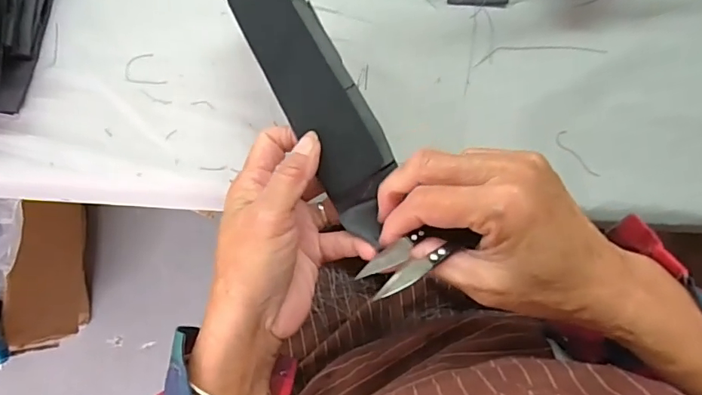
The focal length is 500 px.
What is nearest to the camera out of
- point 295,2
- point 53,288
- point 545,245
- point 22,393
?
point 545,245

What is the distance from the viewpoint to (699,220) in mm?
375

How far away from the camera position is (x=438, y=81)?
393 mm

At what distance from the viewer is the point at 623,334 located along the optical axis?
0.25 m

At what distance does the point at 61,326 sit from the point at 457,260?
3.253 feet

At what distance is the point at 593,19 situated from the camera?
39.4cm

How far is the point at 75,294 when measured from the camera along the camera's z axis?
3.364 feet

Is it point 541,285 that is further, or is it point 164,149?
point 164,149

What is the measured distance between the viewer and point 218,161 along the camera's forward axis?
386mm

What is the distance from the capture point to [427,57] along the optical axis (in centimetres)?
39.1

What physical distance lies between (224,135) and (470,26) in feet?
0.69

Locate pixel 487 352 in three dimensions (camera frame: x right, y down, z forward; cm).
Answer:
(9.0, 10.3, 34.1)

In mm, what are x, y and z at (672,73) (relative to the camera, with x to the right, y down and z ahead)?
(238, -92, 386)

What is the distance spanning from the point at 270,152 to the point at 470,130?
0.576 feet

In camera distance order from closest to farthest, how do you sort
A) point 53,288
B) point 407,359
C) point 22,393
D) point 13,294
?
point 407,359 < point 13,294 < point 53,288 < point 22,393

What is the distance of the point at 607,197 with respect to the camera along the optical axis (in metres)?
0.38

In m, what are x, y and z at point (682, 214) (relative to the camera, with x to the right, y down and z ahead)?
(0.238, 0.012, 0.377)

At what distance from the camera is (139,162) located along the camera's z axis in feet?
1.26

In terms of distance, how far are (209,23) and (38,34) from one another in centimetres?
14.7

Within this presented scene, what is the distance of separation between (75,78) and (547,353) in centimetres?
41.7

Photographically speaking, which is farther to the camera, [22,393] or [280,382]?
[22,393]

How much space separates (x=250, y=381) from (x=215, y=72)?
0.24 meters

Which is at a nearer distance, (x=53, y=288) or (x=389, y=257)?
(x=389, y=257)
